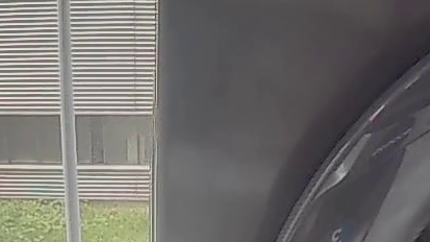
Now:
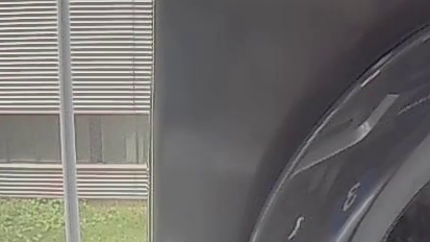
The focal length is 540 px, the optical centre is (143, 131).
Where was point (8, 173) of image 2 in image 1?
[7, 180]
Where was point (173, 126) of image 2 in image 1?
[177, 135]
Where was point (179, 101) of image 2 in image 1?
[184, 108]
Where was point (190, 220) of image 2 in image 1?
[195, 234]
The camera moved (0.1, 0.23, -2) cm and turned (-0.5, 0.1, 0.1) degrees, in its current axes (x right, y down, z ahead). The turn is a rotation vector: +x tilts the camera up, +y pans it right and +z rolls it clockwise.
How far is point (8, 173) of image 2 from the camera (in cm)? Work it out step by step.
Same point in image 1: (7, 180)
Lens distortion: small
With the camera's turn undone = (7, 180) rotated by (0.5, -0.1, -0.1) degrees = (6, 176)
Parallax in y = 176 - 173 = 3 px, too small to triangulate
Depth by eye ≈ 108.1 cm
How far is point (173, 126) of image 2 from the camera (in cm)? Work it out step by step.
Same point in image 1: (177, 135)
Lens distortion: small
With the camera's turn undone = (177, 135) rotated by (0.5, -0.1, -0.1) degrees = (176, 130)
Parallax in y = 130 - 126 = 4 px, too small to triangulate
Depth by eye ≈ 34.7 cm
